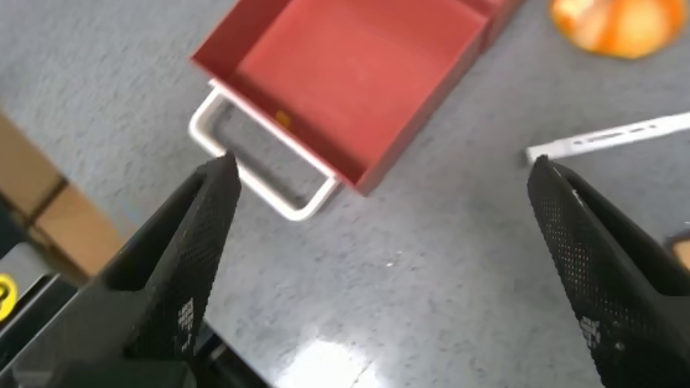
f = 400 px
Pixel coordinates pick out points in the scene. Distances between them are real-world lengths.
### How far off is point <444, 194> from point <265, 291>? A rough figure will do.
Around 18 cm

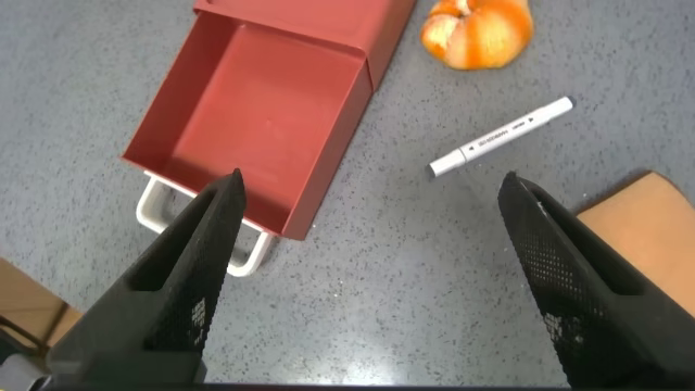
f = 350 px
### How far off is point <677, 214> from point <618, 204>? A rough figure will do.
Around 4 cm

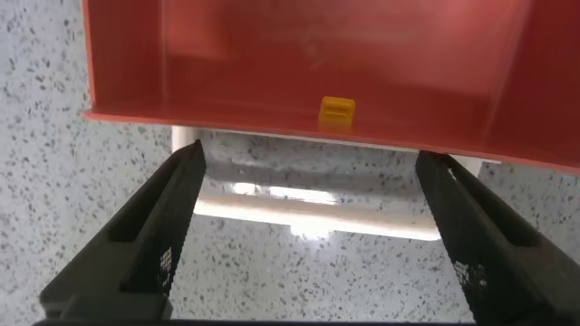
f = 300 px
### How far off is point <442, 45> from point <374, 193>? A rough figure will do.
Around 9 cm

